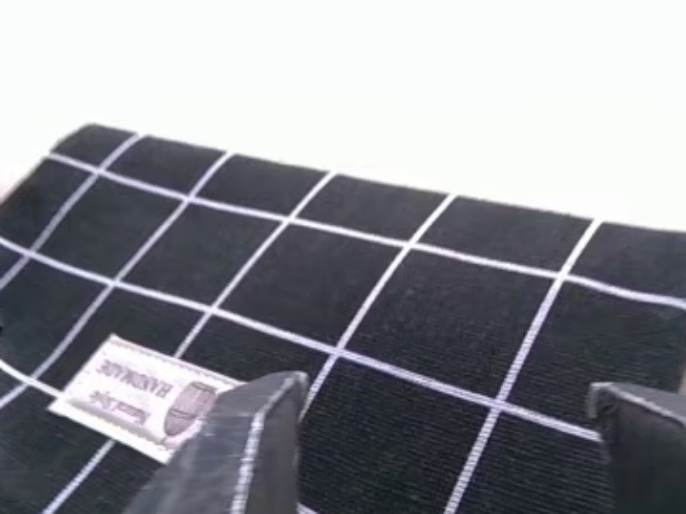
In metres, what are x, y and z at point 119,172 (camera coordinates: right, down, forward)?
(-0.069, -0.026, 0.240)

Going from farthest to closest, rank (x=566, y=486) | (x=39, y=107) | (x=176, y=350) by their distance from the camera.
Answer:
(x=39, y=107) > (x=176, y=350) > (x=566, y=486)

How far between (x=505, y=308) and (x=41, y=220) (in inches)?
5.82

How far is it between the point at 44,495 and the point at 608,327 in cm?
12.7

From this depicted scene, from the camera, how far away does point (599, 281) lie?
162 mm

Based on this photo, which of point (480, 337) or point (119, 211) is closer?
point (480, 337)

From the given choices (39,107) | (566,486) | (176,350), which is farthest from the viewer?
(39,107)

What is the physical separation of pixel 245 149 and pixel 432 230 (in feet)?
0.233

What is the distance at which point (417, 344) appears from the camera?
16.6 cm

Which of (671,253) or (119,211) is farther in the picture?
(119,211)

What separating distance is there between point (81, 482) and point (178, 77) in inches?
5.95

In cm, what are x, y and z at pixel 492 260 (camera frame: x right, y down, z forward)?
(3.5, 0.1, 17.5)

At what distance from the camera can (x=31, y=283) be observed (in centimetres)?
21.8

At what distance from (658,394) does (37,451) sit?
0.141 meters

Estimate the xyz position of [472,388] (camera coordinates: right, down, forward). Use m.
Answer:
(0.027, 0.028, 0.156)

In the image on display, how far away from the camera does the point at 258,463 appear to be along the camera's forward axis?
0.071 m

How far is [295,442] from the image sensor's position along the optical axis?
8.5 cm

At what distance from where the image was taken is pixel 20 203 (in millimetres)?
246

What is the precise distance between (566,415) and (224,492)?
0.098 meters

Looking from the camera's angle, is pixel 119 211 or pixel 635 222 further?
pixel 119 211

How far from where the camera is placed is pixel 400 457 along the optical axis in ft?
0.491

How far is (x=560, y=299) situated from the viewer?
163 mm

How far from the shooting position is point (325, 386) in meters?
0.166
